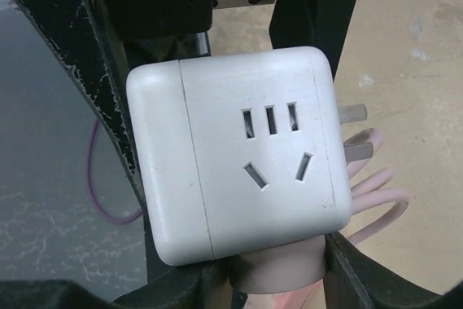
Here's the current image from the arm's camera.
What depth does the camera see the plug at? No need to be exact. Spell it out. Ninety-five millimetres.
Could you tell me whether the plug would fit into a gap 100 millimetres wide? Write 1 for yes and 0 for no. 1
